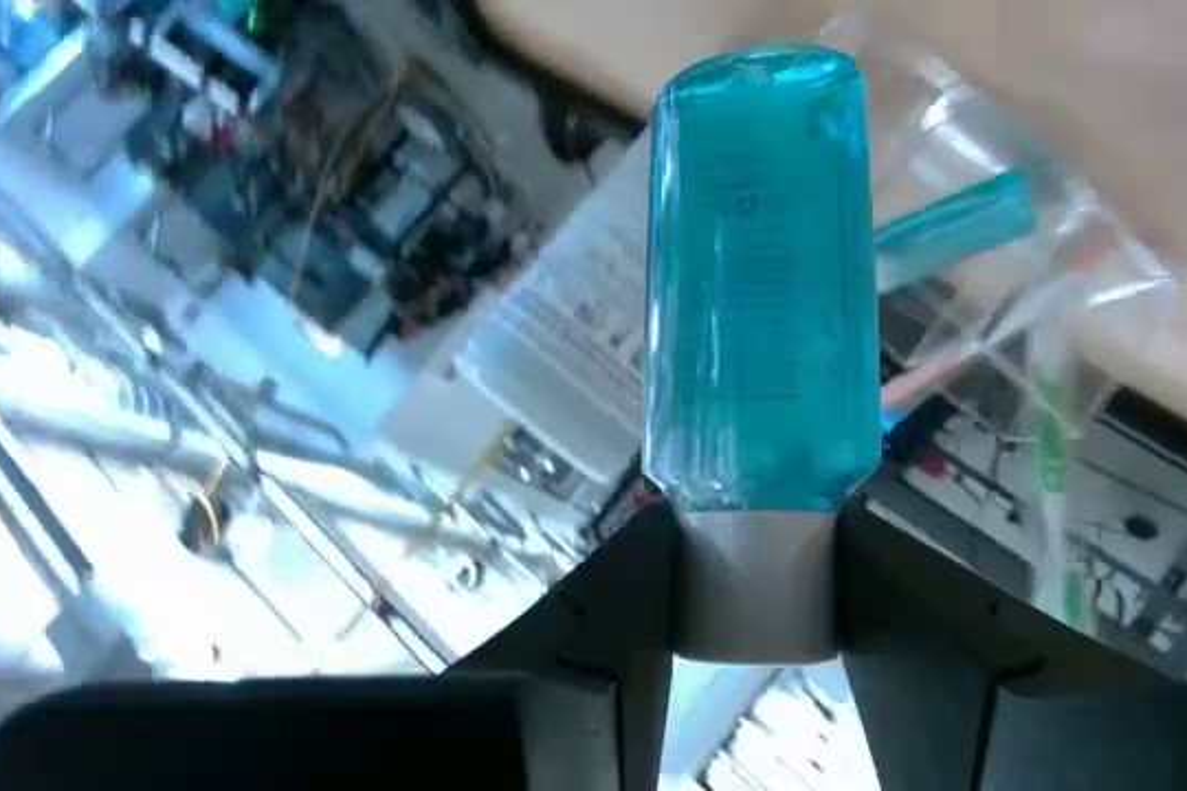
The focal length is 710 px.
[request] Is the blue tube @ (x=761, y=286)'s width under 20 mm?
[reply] no
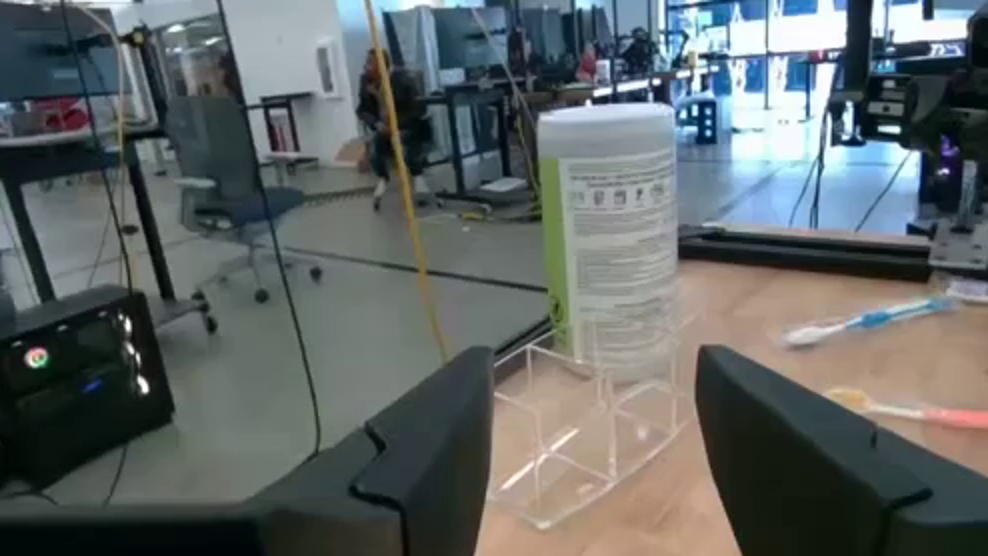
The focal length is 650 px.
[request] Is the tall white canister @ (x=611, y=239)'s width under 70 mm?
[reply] no
